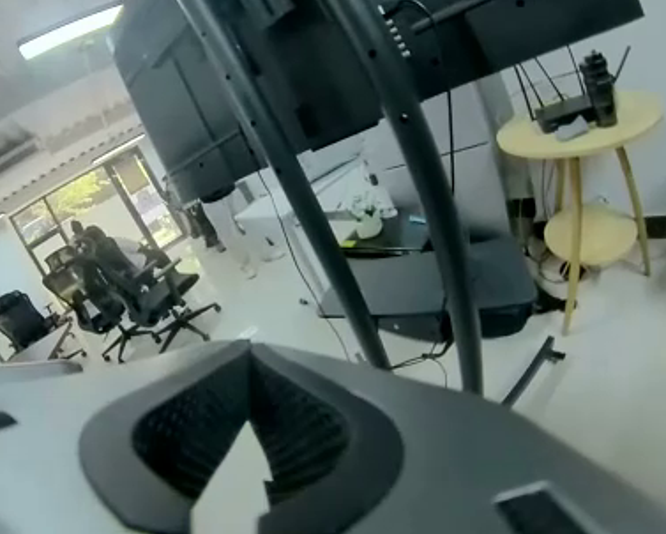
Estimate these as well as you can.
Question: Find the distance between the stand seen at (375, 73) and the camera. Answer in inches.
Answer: 11.7 inches

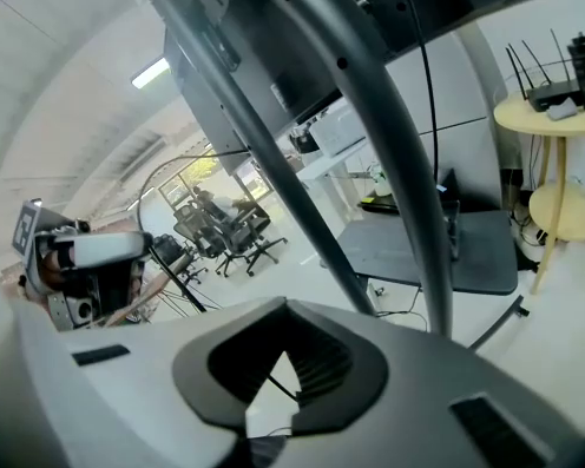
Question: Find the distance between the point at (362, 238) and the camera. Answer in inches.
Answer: 21.2 inches

